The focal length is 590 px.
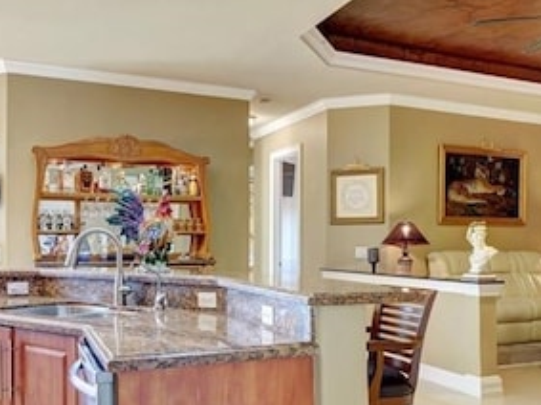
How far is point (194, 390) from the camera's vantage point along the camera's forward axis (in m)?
1.77

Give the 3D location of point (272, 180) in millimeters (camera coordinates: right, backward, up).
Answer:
(36, -7957, 276)

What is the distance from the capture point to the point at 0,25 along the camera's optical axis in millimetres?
4471

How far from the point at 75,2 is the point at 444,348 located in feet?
12.6

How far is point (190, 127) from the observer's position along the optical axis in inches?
236

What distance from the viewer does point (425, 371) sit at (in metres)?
5.04

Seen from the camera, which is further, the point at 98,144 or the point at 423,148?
the point at 423,148

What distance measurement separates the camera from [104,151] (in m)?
5.51

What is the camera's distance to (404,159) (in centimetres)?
638

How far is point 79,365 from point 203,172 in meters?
3.96

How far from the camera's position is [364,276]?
560cm

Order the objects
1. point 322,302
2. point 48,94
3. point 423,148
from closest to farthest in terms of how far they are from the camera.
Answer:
1. point 322,302
2. point 48,94
3. point 423,148

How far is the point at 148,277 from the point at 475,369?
286cm

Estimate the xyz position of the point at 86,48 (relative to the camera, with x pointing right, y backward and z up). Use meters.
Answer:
(-1.47, -4.95, 1.23)

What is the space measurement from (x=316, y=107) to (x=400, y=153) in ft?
3.68

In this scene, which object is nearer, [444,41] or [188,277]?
[188,277]

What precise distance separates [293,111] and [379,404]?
17.4 ft

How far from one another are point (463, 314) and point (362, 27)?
259 cm

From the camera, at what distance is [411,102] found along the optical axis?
21.1 ft

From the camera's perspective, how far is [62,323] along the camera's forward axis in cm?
242

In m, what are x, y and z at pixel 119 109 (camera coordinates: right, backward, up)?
(-1.42, -5.72, 0.86)

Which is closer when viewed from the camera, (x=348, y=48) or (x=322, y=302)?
(x=322, y=302)

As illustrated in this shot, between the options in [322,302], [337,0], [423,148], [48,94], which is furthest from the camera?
[423,148]
